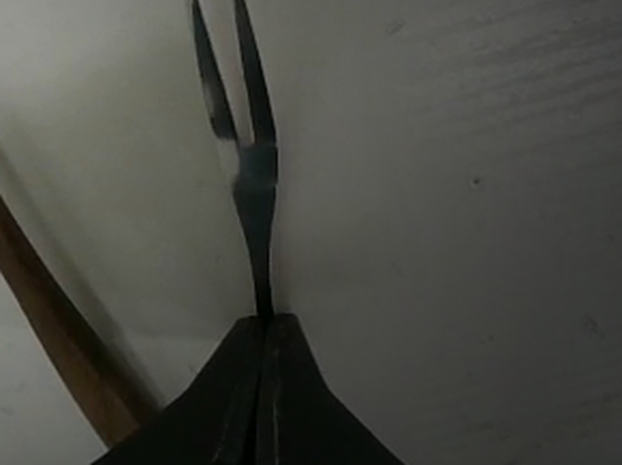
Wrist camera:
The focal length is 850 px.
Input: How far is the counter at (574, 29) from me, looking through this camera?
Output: 4.8 inches.
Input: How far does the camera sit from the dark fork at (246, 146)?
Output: 5.2 inches.
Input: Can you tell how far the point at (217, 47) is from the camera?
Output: 4.9 inches.
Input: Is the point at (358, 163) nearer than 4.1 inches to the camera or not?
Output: No.
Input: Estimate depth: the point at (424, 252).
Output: 5.7 inches.
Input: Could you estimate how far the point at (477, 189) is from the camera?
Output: 5.4 inches.
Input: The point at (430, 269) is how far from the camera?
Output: 5.8 inches.
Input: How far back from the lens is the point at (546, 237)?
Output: 5.6 inches.
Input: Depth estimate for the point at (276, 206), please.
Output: 5.5 inches.
